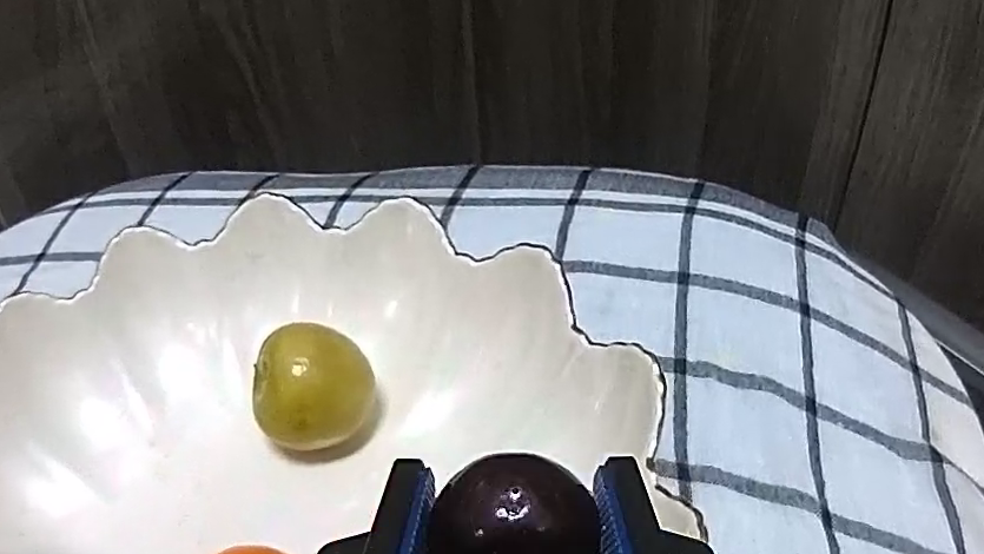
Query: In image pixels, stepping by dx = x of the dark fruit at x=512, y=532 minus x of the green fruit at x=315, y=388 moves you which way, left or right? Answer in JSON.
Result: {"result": "right"}
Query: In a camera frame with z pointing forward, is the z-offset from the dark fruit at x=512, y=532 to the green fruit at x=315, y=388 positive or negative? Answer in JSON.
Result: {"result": "positive"}
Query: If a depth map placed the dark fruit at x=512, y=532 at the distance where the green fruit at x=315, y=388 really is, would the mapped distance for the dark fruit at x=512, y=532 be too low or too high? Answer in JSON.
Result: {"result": "too high"}
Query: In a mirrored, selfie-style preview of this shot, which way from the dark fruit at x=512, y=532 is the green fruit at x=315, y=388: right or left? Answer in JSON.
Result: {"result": "right"}
